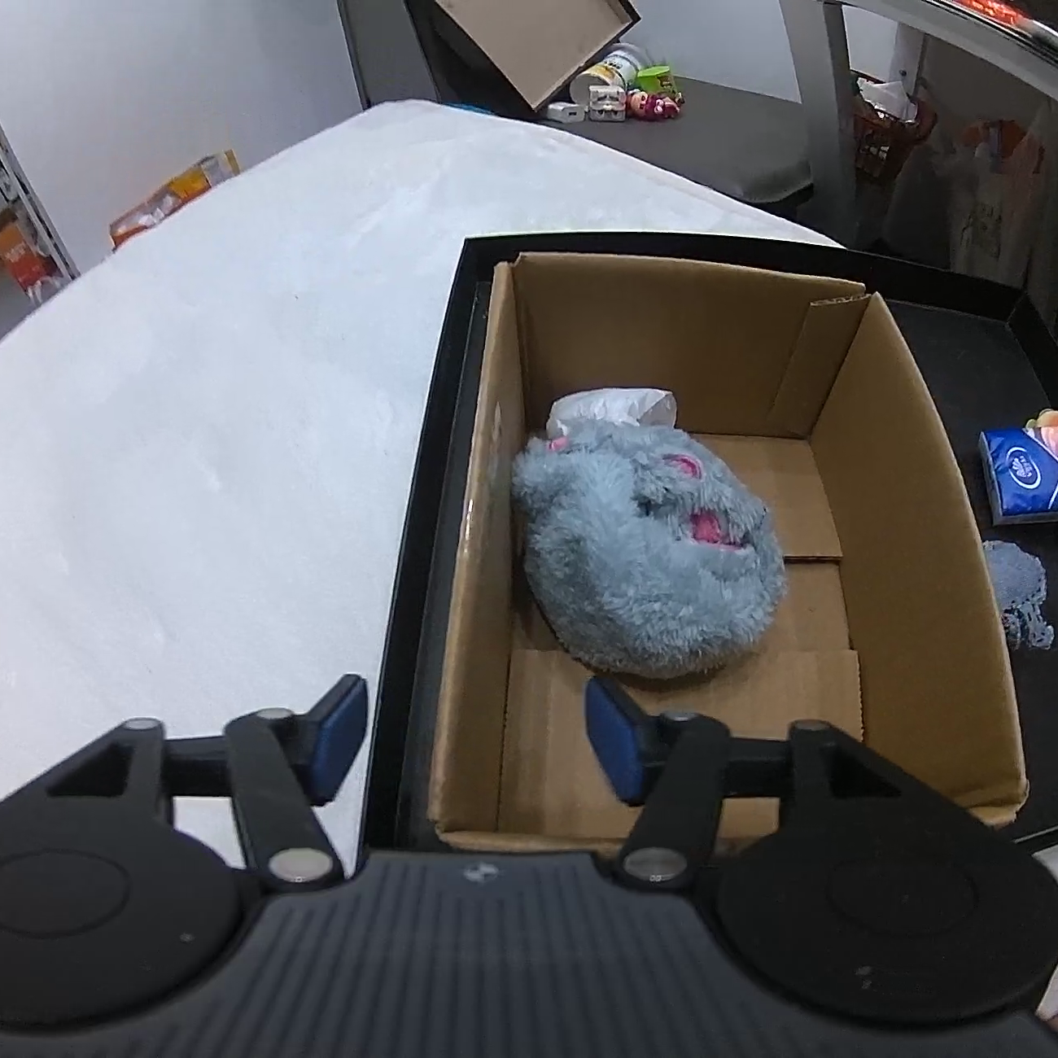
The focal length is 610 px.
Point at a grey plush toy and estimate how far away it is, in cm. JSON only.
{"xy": [649, 561], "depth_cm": 17.8}
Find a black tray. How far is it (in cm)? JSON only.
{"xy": [420, 521], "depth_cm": 25.9}
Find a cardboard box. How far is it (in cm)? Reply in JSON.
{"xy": [885, 455], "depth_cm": 19.2}
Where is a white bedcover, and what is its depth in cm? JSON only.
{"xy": [161, 455], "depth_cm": 33.4}
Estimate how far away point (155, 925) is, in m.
0.045
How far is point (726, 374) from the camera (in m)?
0.244
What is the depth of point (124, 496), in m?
0.321
